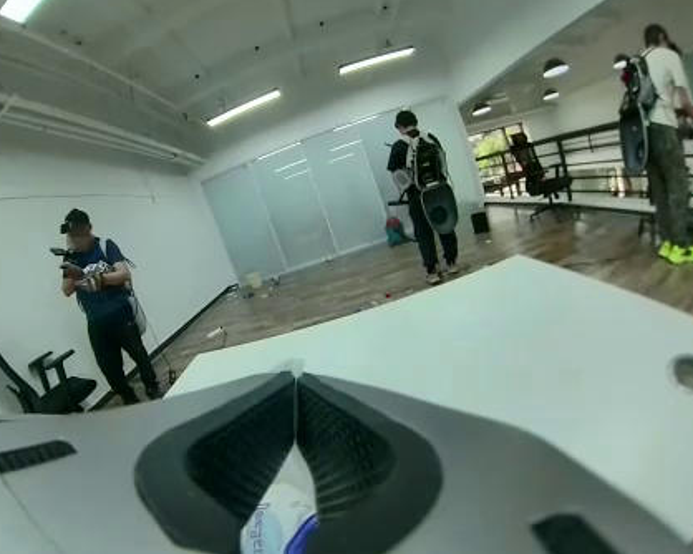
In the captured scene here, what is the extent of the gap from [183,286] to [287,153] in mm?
3017

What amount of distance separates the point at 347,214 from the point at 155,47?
4.012 metres

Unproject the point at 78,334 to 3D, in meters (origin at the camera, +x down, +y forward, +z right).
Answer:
(0.614, 1.524, -2.448)

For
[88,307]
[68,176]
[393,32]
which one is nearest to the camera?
[88,307]

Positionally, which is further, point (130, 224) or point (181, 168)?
point (181, 168)

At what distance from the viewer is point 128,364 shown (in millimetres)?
2017

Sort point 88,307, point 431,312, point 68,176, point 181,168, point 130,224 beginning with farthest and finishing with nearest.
point 181,168
point 130,224
point 68,176
point 88,307
point 431,312

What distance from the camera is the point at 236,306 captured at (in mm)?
3645

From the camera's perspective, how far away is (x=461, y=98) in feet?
12.918

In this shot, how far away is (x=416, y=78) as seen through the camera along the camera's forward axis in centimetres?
392.4

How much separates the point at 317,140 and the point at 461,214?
308.3 cm

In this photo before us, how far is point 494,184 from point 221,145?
5488mm

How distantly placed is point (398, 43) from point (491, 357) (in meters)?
5.370

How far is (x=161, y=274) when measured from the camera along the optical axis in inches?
114.37

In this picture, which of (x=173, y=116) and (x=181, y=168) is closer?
(x=173, y=116)

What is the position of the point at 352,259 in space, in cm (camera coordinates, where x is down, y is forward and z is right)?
(-29.4, 428.8, 10.4)

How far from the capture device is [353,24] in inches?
108.47

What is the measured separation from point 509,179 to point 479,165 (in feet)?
2.888

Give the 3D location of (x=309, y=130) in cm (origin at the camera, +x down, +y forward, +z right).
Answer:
(-270.7, 413.7, -61.3)

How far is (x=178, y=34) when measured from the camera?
1.775 meters

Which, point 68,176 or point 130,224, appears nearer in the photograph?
point 68,176

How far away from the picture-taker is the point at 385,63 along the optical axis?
3.812 meters

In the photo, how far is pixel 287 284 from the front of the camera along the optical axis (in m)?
3.980
